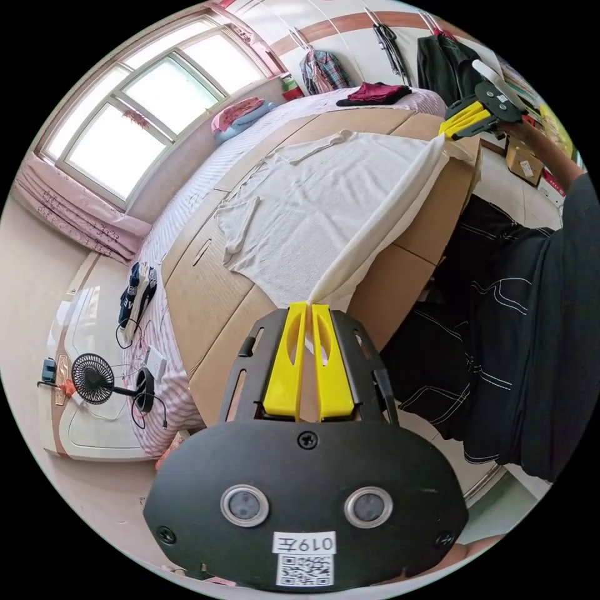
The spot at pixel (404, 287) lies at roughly 0.332 metres from the camera.
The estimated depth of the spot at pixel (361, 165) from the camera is 0.477 metres.
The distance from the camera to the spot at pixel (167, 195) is 2.141 metres.
